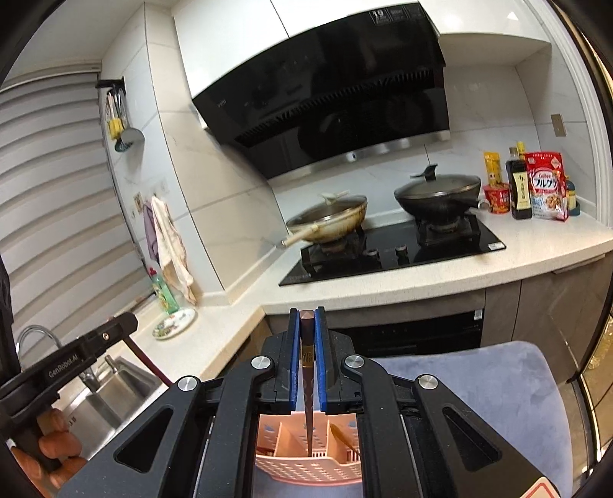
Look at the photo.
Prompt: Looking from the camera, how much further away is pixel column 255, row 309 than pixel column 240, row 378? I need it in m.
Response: 0.657 m.

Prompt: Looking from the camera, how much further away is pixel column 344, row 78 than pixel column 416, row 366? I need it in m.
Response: 0.206 m.

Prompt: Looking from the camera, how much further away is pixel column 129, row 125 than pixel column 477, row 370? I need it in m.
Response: 0.330 m.

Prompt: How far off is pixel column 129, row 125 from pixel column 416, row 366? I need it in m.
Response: 1.235 m.

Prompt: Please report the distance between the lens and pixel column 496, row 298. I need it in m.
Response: 0.491 m.

